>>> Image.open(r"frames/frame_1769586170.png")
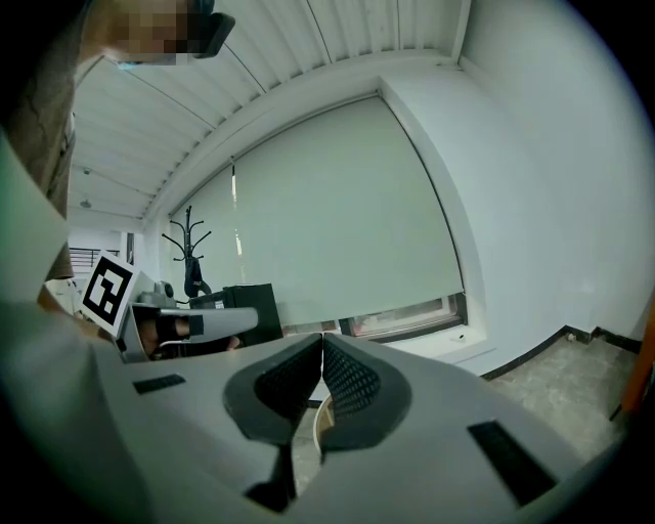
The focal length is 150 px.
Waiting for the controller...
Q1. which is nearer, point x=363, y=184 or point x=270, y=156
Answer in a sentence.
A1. Point x=363, y=184 is nearer the lens.

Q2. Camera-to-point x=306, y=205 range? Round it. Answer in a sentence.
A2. That's 117 centimetres.

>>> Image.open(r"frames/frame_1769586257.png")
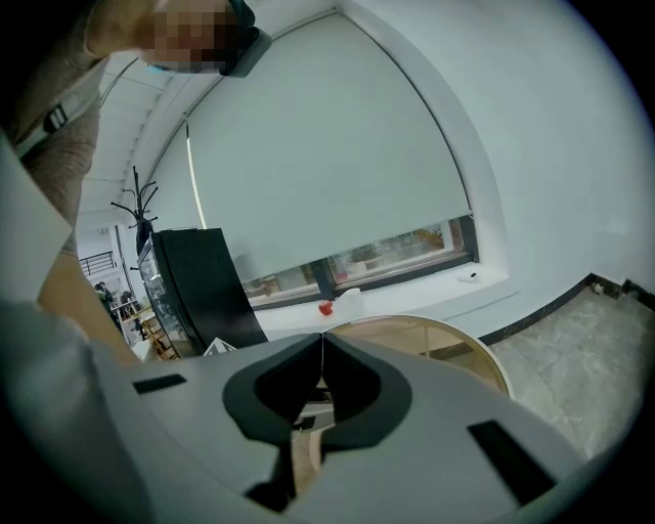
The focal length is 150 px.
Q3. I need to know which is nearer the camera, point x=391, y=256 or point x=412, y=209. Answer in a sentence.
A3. The nearer one is point x=412, y=209.

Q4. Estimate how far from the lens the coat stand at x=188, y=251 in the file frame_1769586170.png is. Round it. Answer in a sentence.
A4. I'd estimate 90 centimetres.

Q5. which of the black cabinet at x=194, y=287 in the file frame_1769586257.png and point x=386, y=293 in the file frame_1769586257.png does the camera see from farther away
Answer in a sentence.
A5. I'd go with point x=386, y=293 in the file frame_1769586257.png.

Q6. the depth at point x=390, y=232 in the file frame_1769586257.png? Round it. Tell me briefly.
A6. Looks like 72 centimetres.

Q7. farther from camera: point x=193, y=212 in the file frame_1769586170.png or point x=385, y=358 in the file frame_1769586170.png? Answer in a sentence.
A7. It would be point x=193, y=212 in the file frame_1769586170.png.

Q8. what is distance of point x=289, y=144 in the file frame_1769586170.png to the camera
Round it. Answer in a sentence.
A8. The depth is 125 centimetres.

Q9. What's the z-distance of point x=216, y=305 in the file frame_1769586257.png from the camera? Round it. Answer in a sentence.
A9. Point x=216, y=305 in the file frame_1769586257.png sits about 64 centimetres away.

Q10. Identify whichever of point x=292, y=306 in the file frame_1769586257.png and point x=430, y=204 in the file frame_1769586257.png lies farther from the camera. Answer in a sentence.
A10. That would be point x=292, y=306 in the file frame_1769586257.png.

